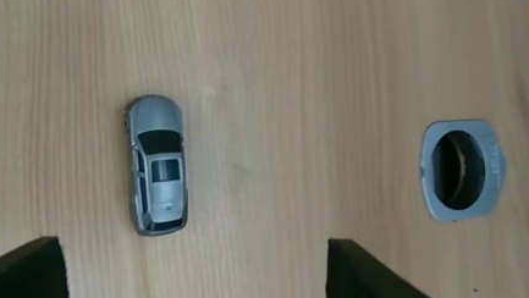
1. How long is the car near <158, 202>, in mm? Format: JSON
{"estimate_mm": 67}
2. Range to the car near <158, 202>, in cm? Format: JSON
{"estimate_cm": 22.3}
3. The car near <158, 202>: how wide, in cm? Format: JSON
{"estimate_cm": 2.5}
